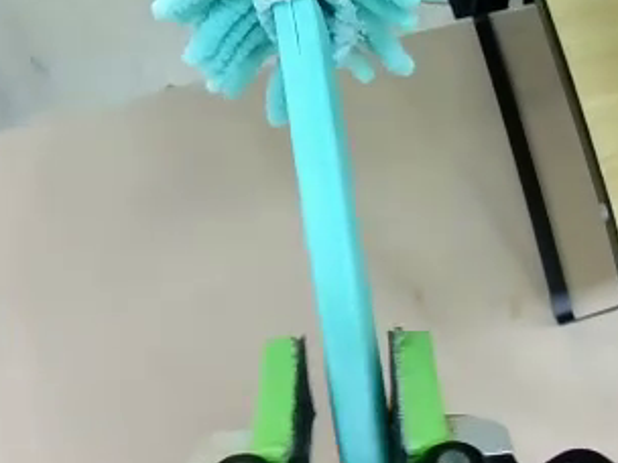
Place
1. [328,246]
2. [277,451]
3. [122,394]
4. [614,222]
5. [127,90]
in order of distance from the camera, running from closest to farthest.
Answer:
[277,451], [328,246], [614,222], [122,394], [127,90]

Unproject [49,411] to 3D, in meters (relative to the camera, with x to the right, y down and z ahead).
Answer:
(-0.170, 0.121, 0.460)

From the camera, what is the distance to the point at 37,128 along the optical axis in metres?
0.50

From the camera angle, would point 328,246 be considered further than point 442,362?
No

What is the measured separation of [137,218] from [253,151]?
0.09 metres

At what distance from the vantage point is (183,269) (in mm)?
463

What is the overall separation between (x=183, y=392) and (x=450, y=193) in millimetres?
205

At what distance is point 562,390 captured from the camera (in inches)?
16.31

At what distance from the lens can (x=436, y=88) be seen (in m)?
0.46

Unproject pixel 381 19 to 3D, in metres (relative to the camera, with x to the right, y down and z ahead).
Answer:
(0.016, -0.047, 0.161)

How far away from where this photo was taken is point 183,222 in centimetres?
46.9

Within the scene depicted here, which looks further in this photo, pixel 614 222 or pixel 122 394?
pixel 122 394

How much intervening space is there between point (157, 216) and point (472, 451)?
1.276ft

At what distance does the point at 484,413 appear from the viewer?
0.42 metres

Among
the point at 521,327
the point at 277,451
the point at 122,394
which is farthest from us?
the point at 122,394

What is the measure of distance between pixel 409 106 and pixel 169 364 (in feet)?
0.73

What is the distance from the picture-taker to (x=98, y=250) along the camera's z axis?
47.4 cm

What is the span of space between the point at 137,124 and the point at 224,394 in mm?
189

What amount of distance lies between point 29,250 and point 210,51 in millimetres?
370

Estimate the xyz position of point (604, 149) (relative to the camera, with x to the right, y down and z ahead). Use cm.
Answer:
(11.8, -3.1, 27.7)

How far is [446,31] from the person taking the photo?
0.47 metres

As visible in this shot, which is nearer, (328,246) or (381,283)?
(328,246)

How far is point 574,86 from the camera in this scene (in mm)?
284
